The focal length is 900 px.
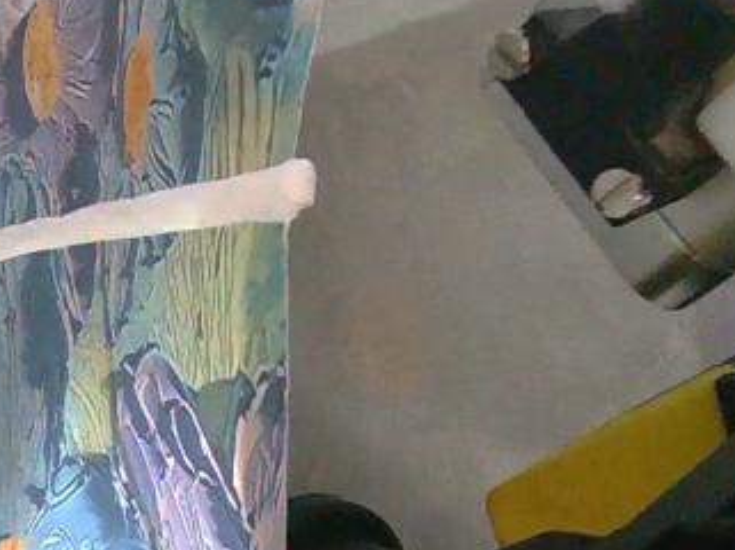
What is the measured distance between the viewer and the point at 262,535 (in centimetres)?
9.2

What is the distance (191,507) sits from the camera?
0.107 meters

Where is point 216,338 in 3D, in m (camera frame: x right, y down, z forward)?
(-0.017, 0.007, 0.101)

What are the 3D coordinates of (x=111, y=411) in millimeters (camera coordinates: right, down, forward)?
(-38, 20, 129)

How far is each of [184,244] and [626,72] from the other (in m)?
0.055

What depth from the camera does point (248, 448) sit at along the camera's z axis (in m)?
0.094

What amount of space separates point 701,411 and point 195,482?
0.100 meters

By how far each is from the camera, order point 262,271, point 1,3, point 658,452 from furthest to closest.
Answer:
1. point 1,3
2. point 658,452
3. point 262,271

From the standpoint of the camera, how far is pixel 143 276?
0.119 metres

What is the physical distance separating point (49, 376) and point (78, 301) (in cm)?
2.1

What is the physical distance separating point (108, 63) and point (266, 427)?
0.244ft

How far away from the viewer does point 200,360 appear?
0.104m

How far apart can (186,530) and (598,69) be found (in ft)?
0.241

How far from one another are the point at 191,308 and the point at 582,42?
54mm

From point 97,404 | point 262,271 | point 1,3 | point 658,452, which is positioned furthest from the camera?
point 1,3

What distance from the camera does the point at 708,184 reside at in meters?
0.111

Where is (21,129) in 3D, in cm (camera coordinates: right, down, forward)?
(-6.9, -2.9, 17.6)

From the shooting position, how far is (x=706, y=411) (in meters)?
0.165

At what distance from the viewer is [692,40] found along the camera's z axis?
4.09 inches

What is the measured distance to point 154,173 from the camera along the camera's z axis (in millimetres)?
120

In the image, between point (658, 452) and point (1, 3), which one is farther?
point (1, 3)

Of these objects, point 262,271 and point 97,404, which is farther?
point 97,404

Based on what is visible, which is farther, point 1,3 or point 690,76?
point 1,3
